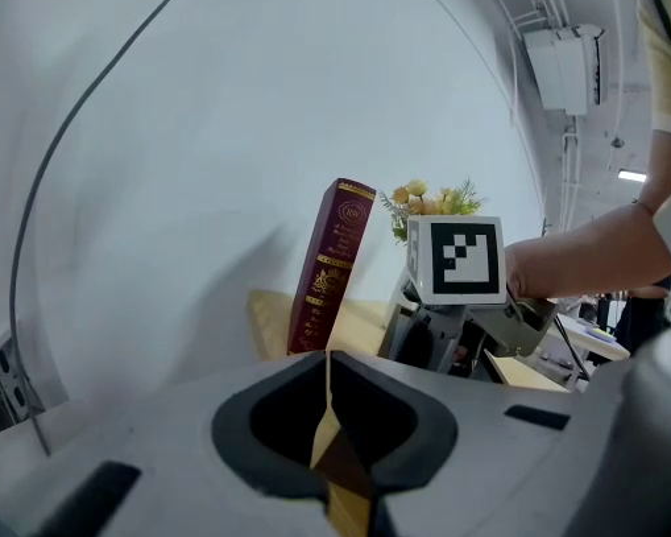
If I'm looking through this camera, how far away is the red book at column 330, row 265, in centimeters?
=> 20.4 cm.
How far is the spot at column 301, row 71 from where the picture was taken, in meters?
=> 0.303 m.
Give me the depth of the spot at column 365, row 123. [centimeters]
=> 40.5 cm.
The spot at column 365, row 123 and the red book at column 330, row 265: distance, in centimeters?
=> 40.5 cm.
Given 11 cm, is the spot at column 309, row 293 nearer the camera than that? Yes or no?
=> No.
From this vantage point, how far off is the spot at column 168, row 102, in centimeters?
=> 20.8 cm.
